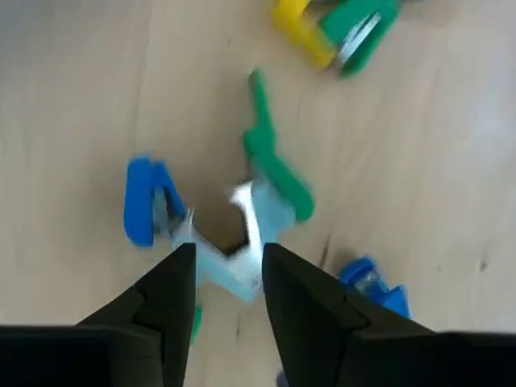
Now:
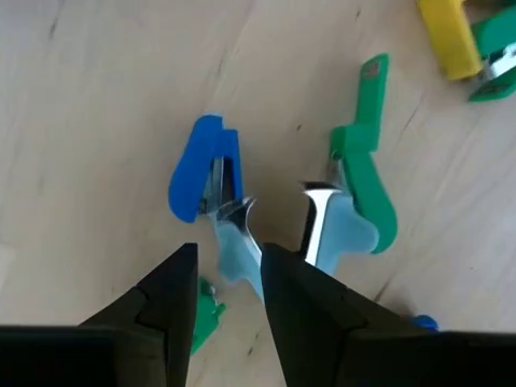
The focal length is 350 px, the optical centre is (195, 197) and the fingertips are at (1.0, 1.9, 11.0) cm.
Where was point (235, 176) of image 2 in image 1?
[174, 198]
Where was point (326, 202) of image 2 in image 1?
[251, 195]
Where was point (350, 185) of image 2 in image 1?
[267, 176]
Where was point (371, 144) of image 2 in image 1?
[273, 139]
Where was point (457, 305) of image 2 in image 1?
[388, 239]
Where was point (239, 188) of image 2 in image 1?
[180, 206]
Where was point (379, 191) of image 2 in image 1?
[289, 176]
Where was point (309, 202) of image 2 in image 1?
[237, 203]
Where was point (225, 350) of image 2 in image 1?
[214, 333]
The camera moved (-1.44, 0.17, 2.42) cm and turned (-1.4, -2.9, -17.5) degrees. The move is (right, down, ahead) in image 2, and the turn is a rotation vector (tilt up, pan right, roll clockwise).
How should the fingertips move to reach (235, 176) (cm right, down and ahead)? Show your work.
Same point in image 1: (174, 198)
Lens distortion: small
Corrected for the turn = (174, 198) rotated by (1.4, 2.9, 17.5) degrees = (193, 186)
Shift in x = 193 - 235 = -42 px
Pixels from centre = 193 - 195 = -2 px
Depth = (focal length × move right - pixels from centre × move ahead) / shift = (350 × (-1.44) - (-2) × 2.42) / (-42) = (-504 - (-4.84)) / (-42) = -499.16 / (-42) = 11.9 cm
Right of the camera = (x - centre x) × depth / focal length = (235 - 195) × 11.9 / 350 = 1.4 cm
Down from the camera = (y - centre y) × depth / focal length = (176 - 197) × 11.9 / 350 = -0.7 cm
From the fingertips = (right, down, depth) - fingertips = (1.4, -0.7, 11.9) - (1.0, 1.9, 11.0) = (0.4, -2.6, 0.9) cm
Between the fingers? no
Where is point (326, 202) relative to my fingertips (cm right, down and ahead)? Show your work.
Same point in image 1: (251, 195)
Lens distortion: small
Corrected for the turn = (251, 195) rotated by (1.4, 2.9, 17.5) degrees = (268, 206)
Shift in x = 268 - 326 = -58 px
Pixels from centre = 268 - 195 = 73 px
Depth = (focal length × move right - pixels from centre × move ahead) / shift = (350 × (-1.44) - 73 × 2.42) / (-58) = (-504 - 176.66) / (-58) = -680.66 / (-58) = 11.7 cm
Right of the camera = (x - centre x) × depth / focal length = (326 - 195) × 11.7 / 350 = 4.4 cm
Down from the camera = (y - centre y) × depth / focal length = (202 - 197) × 11.7 / 350 = 0.2 cm
From the fingertips = (right, down, depth) - fingertips = (4.4, 0.2, 11.7) - (1.0, 1.9, 11.0) = (3.4, -1.7, 0.7) cm
Between the fingers? maybe
